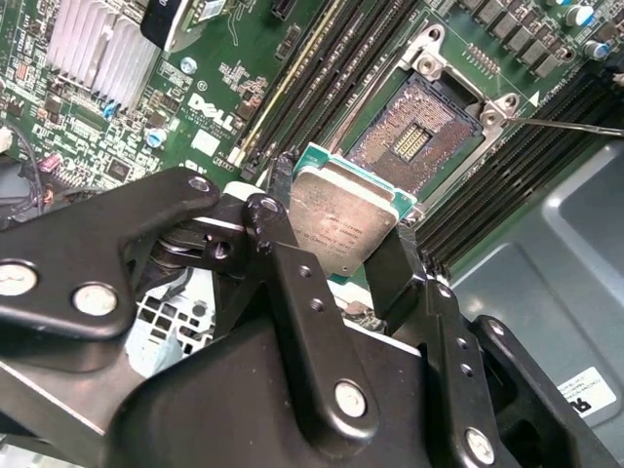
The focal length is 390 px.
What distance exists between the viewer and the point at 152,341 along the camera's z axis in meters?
0.269

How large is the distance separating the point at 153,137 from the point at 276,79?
0.244 ft

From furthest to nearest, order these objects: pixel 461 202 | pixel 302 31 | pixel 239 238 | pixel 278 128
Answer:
1. pixel 461 202
2. pixel 278 128
3. pixel 302 31
4. pixel 239 238

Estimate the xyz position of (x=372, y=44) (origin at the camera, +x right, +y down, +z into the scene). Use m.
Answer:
(0.031, -0.092, 0.188)

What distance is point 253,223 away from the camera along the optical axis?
104mm

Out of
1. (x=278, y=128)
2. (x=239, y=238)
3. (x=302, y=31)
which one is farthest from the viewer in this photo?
(x=278, y=128)

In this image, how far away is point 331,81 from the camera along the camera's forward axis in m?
0.196

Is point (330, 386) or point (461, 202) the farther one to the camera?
point (461, 202)

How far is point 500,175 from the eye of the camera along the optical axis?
0.223 metres

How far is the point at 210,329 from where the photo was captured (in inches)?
11.78

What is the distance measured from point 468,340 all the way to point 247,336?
0.191 ft

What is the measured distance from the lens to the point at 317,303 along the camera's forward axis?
81 mm

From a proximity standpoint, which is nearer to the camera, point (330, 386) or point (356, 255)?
point (330, 386)

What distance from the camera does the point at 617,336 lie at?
16.6 cm

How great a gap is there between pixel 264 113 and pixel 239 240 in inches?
4.64

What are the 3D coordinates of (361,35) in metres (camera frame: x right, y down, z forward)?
(0.024, -0.095, 0.186)

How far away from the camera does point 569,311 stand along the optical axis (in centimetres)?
18.9

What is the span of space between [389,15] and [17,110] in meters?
0.204

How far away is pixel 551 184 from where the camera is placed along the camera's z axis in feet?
0.755

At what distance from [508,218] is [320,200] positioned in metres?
0.160

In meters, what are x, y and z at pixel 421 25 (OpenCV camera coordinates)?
(0.053, -0.099, 0.184)

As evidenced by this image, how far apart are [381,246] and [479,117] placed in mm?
109

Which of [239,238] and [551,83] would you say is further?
[551,83]
